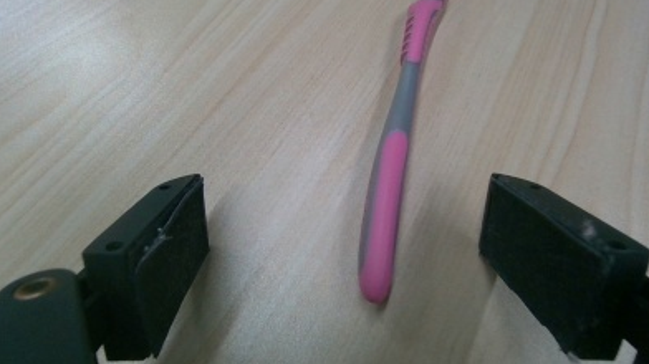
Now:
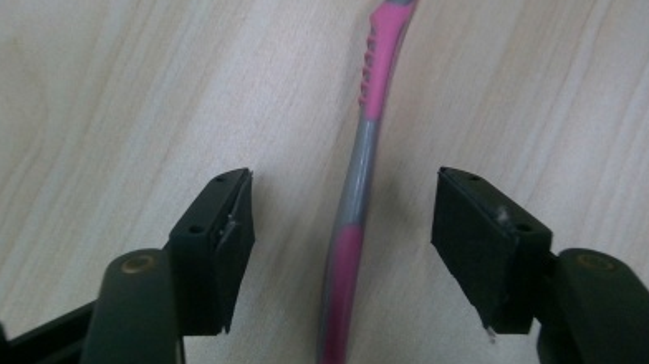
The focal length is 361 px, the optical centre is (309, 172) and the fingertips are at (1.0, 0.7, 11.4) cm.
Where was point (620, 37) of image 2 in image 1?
[622, 31]
